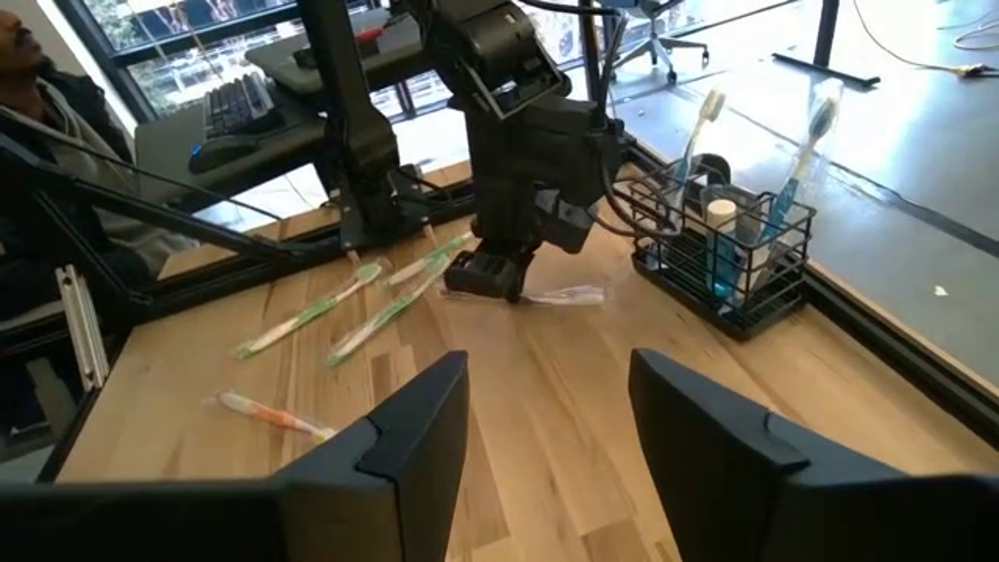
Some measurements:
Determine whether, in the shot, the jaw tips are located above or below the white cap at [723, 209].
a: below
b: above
a

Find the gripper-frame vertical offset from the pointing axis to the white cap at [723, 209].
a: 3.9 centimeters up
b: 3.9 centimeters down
b

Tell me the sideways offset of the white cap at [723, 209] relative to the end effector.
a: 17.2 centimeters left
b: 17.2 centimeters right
b

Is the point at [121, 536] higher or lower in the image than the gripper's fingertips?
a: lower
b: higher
a

